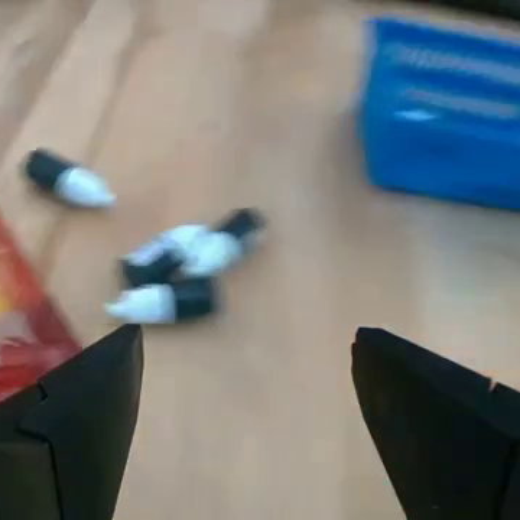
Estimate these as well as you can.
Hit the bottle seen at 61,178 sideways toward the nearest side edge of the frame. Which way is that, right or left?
Left

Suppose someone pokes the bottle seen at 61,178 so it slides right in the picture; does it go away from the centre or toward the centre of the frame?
Toward the centre

